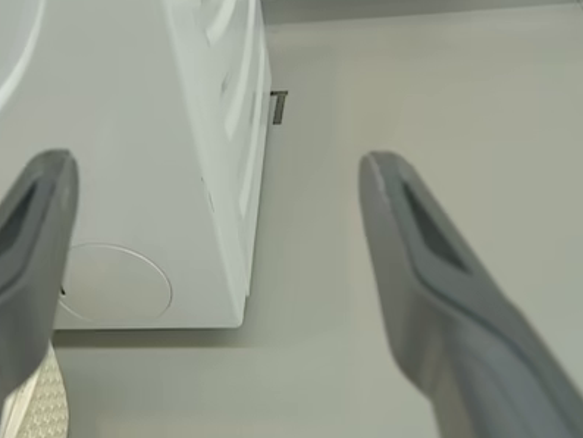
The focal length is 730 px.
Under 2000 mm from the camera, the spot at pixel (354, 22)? Yes
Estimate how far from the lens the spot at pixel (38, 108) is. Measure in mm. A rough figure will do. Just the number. 523
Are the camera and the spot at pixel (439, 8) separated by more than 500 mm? Yes
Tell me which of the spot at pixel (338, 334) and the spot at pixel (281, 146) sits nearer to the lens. spot at pixel (338, 334)
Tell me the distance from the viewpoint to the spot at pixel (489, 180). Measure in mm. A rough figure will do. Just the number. 877
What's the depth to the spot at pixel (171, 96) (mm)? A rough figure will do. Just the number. 516
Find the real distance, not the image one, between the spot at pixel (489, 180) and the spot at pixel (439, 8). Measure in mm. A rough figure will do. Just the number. 461
